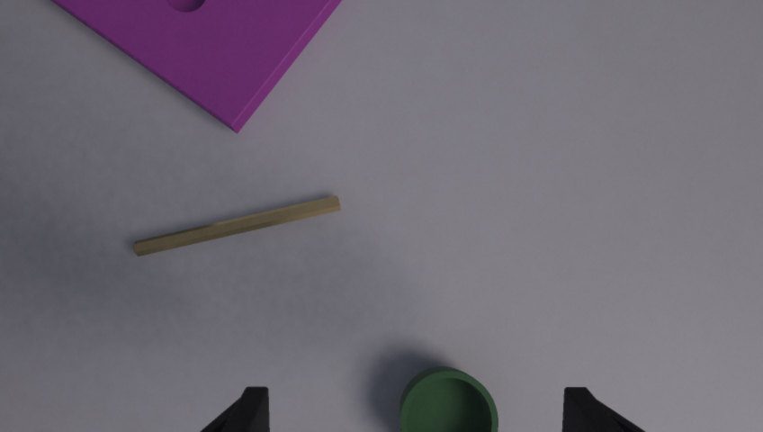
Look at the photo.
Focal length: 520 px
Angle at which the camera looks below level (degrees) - 82°
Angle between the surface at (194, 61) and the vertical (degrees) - 90°
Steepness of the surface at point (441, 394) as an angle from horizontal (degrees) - 0°
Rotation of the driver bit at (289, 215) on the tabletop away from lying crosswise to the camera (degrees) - 13°
